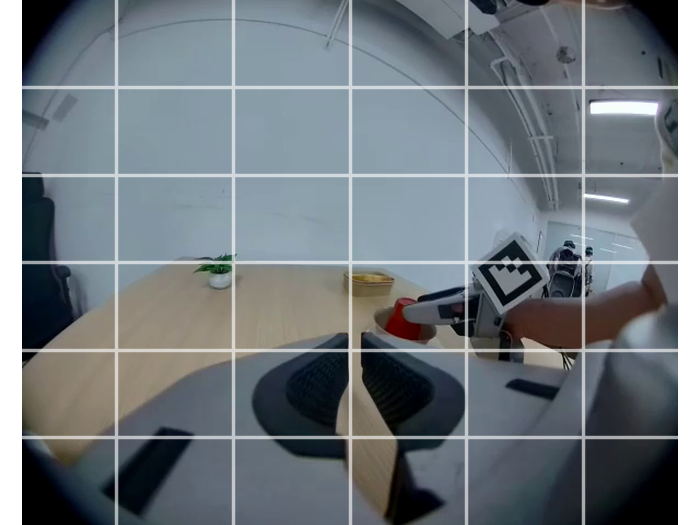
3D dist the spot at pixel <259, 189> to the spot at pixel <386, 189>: 68 cm
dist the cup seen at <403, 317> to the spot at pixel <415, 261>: 94 cm
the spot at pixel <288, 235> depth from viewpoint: 75 cm
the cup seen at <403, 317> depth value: 26 cm
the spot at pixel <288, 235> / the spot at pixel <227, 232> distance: 28 cm
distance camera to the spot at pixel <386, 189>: 90 cm
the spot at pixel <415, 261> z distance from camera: 112 cm
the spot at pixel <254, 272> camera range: 55 cm
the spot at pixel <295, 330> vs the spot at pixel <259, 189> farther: the spot at pixel <259, 189>
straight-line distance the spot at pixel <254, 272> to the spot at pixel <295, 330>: 36 cm
